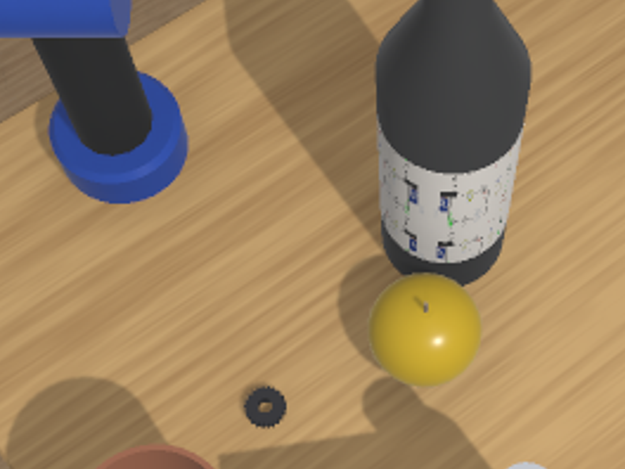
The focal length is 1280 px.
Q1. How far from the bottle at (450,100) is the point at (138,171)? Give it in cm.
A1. Roughly 25.4 centimetres in a straight line.

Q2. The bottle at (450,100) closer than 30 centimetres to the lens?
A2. No

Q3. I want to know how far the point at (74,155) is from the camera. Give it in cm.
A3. 78.9 centimetres, roughly.

